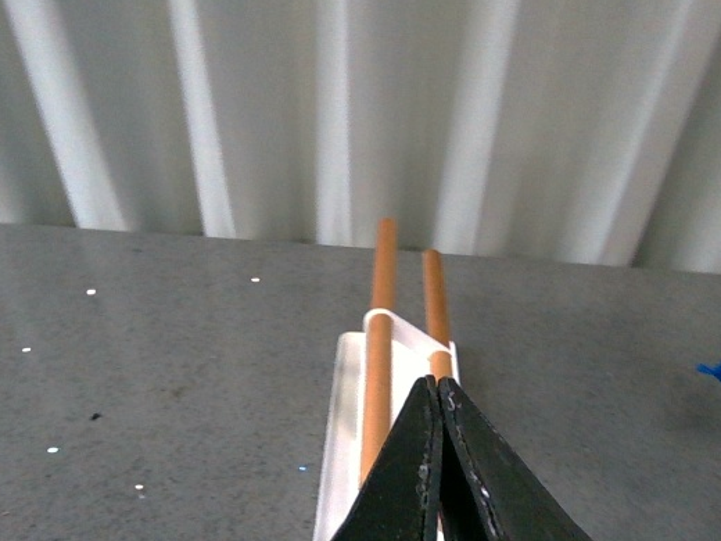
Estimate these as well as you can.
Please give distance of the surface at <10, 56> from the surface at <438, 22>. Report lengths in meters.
About 0.456 m.
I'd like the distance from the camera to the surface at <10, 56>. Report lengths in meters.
Roughly 0.604 m from the viewpoint.
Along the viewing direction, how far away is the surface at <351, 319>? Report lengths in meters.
About 0.554 m.
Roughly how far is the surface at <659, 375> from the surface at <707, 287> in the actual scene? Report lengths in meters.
Around 0.198 m.
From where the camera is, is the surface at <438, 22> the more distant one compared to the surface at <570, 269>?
nope
